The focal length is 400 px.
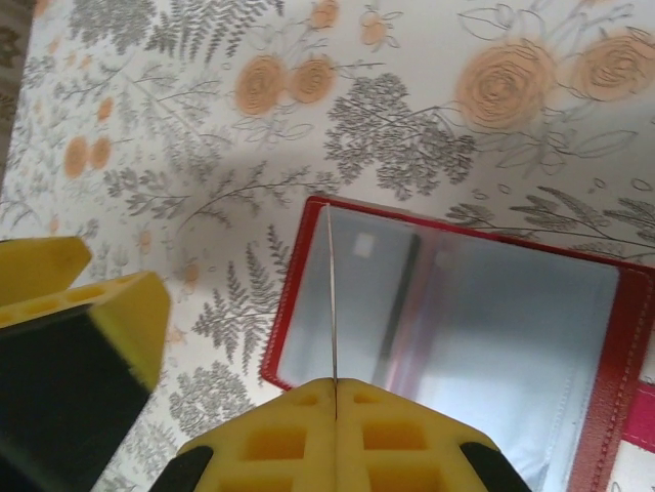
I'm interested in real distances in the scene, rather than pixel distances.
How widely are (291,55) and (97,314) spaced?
193 millimetres

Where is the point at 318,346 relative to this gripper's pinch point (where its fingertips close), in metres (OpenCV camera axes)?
(-0.007, 0.018, 0.117)

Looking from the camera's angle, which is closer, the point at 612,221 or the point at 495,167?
the point at 612,221

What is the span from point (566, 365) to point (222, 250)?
19.4 cm

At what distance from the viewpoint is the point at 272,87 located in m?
0.247

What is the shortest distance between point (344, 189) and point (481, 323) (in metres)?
0.096

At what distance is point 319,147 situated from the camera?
0.224m

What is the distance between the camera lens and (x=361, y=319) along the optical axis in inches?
7.59

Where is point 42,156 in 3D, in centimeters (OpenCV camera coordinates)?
(-28.8, -8.9, 39.5)

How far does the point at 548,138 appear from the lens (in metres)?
0.166

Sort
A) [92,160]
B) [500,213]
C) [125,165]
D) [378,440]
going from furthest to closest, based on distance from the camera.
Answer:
[92,160], [125,165], [500,213], [378,440]

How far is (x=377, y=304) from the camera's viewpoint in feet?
0.622

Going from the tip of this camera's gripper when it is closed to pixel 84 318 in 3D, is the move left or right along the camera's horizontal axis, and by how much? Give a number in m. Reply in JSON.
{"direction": "left", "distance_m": 0.068}

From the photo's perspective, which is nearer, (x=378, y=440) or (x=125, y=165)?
(x=378, y=440)

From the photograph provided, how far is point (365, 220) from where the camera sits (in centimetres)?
20.1

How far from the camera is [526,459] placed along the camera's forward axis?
0.151 metres

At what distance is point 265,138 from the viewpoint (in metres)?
0.246

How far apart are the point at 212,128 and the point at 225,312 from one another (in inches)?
4.88

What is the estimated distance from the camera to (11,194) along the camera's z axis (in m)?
0.421

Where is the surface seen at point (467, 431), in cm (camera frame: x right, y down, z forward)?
(2.3, 3.1, 6.7)

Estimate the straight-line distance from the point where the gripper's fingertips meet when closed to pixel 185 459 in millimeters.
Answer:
40

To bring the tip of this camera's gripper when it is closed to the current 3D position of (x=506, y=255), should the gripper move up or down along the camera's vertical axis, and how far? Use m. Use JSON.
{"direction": "up", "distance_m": 0.031}

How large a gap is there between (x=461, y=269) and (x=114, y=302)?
0.133 m

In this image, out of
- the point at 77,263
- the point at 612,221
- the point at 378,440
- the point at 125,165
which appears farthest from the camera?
the point at 125,165

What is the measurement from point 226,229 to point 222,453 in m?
0.203

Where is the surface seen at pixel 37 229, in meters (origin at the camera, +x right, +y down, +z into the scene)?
(-0.285, -0.016, 0.384)

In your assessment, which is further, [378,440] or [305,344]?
[305,344]
